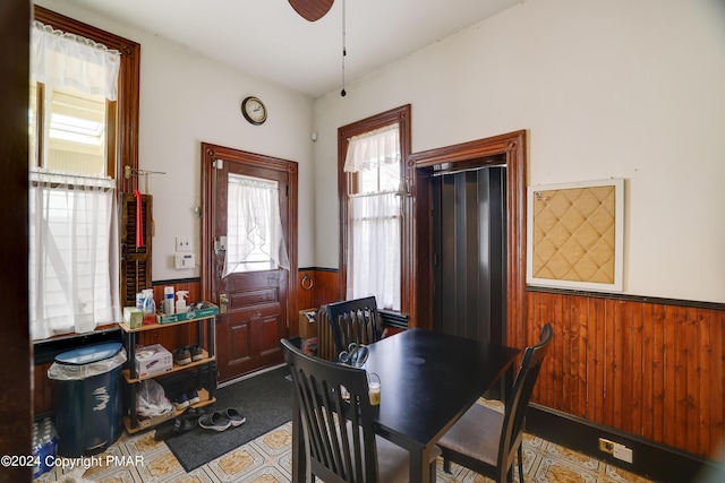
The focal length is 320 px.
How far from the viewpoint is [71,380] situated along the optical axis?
211cm

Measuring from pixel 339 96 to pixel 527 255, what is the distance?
2818mm

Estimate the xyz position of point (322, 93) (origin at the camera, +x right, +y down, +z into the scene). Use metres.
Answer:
(-0.51, -1.87, 3.97)

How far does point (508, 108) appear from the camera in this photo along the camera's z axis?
2516 mm

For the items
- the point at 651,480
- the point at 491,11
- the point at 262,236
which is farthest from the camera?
the point at 262,236

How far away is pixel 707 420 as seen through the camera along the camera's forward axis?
1773 mm

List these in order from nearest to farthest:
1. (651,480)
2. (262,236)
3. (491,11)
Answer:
(651,480) < (491,11) < (262,236)

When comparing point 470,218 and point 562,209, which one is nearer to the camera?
point 562,209

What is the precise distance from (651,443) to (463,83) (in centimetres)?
289

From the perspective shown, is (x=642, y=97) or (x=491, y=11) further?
(x=491, y=11)

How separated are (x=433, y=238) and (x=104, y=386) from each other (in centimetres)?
292

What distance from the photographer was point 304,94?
157 inches

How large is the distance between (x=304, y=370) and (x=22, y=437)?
1007mm

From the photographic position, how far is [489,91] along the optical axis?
2.62 metres

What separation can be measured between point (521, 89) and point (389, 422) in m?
2.51

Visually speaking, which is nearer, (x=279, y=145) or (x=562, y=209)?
(x=562, y=209)

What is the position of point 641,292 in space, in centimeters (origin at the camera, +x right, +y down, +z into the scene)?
(175, 32, 198)

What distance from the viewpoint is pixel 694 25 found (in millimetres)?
1819

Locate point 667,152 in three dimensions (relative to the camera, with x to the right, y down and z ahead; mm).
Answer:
(1832, -537, 1896)

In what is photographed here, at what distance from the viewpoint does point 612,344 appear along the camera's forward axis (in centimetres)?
207

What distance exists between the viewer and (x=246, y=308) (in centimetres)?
343

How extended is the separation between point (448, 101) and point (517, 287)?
1.74 metres

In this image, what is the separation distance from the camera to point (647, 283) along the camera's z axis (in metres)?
1.97
